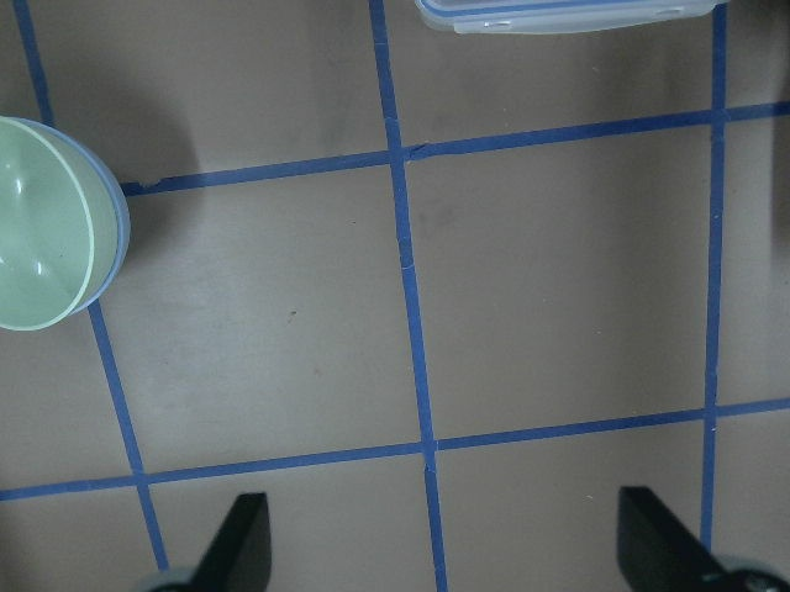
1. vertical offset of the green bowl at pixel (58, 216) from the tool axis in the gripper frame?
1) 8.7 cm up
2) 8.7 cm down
1
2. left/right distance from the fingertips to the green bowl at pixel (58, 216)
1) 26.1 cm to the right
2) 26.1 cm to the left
2
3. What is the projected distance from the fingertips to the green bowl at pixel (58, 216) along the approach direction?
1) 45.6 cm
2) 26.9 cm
2
